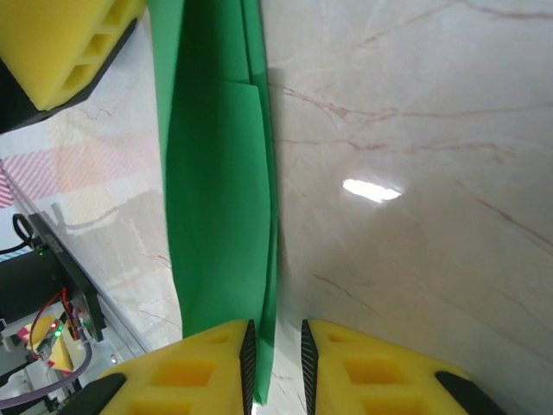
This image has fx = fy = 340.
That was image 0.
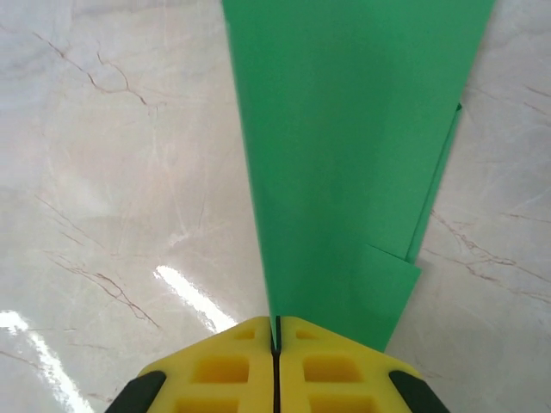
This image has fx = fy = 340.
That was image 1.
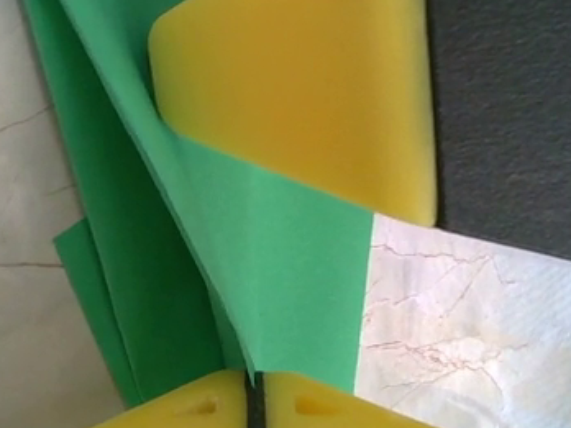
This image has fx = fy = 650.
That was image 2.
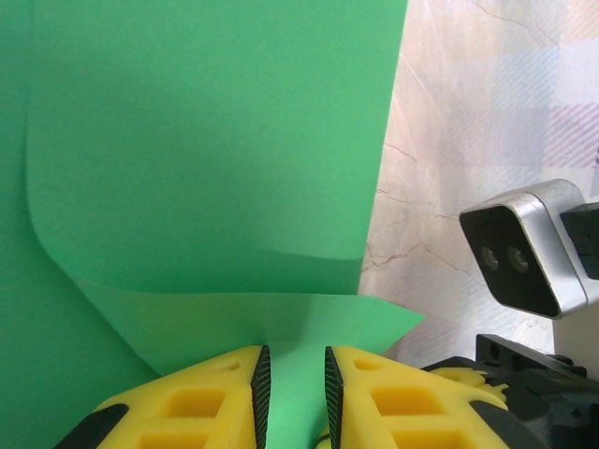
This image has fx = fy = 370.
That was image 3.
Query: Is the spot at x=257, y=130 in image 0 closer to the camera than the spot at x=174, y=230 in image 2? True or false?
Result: true
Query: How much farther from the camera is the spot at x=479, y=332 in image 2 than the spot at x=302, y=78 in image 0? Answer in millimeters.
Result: 151 mm
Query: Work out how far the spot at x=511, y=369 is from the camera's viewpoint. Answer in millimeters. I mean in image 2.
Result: about 252 mm
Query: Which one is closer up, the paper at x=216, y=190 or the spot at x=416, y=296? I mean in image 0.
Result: the spot at x=416, y=296
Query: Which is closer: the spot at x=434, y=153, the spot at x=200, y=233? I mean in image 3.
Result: the spot at x=200, y=233
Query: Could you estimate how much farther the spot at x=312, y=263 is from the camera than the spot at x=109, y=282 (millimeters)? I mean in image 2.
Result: about 38 mm
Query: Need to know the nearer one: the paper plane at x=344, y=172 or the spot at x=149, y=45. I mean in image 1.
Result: the paper plane at x=344, y=172
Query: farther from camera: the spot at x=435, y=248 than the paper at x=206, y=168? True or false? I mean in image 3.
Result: true
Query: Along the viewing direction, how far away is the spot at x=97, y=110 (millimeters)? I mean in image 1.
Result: about 134 mm
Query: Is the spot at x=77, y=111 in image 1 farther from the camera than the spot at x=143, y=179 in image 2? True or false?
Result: true
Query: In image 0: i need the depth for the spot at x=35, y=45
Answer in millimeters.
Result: about 85 mm
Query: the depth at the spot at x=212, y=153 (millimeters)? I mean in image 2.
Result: about 102 mm
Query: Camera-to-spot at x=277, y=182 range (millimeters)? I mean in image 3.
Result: about 99 mm
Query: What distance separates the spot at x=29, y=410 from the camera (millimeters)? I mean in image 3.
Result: about 66 mm
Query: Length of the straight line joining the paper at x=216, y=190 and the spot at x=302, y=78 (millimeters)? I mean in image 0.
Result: about 41 mm
